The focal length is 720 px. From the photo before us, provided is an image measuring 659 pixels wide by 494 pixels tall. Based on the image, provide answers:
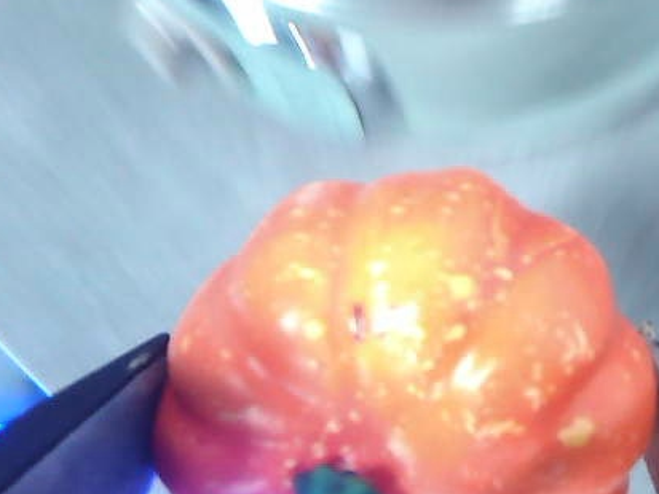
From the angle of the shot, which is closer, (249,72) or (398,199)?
(398,199)

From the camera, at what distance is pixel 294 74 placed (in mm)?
192

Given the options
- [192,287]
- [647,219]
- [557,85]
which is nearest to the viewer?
[557,85]

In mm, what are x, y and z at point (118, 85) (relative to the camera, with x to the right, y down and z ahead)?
(-86, -67, 305)

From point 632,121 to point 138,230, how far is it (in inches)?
7.89

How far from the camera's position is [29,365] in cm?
30.7

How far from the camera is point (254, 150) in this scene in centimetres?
29.4

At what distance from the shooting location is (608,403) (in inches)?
3.79

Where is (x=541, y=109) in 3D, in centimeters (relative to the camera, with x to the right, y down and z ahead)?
(7.4, -4.8, 24.4)

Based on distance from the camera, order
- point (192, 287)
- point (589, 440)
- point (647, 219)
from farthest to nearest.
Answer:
point (192, 287), point (647, 219), point (589, 440)

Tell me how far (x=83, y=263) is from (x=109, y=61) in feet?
0.275

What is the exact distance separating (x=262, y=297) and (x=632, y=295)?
0.204 metres

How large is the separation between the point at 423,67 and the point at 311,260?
0.105 meters

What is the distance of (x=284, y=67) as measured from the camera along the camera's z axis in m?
0.190

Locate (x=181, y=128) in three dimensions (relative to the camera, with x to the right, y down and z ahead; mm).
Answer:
(-60, -49, 299)

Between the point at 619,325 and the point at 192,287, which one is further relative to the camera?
the point at 192,287

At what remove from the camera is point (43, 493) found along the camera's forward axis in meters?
0.096

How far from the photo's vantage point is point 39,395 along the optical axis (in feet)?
1.016

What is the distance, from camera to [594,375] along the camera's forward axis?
0.097m

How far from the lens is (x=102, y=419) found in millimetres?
108

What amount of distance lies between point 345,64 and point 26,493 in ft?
0.396

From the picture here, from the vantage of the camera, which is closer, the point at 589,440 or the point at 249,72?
the point at 589,440
